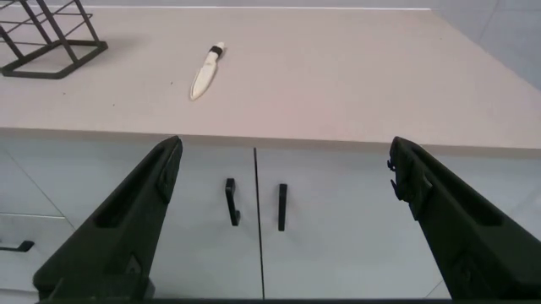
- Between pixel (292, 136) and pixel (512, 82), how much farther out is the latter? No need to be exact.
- Roughly 9 cm
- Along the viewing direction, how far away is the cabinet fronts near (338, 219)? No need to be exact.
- Roughly 44 cm
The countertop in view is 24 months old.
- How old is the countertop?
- 24 months
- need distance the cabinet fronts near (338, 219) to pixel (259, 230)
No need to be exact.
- Roughly 14 cm
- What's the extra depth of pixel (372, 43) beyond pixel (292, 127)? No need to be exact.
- Roughly 20 cm
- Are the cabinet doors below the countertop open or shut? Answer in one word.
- Shut
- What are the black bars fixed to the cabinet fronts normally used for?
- Pulling the cabinets open
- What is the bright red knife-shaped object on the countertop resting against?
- The knife-shaped object is white and black, not bright red, and it lies flat on the countertop without resting against anything.
